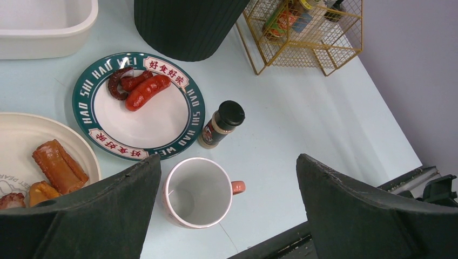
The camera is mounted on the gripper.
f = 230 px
After flipping this image so left swaps with right, is the white plate @ (27, 129) on the left or right?
Answer:
right
Is more or less of the green-rimmed plate @ (157, 129) found on the photo's right half than on its left half?
Answer:
less
After a vertical cut through the gripper's center, which piece, right or left, should I keep to get rid of the mug?
Answer:
right
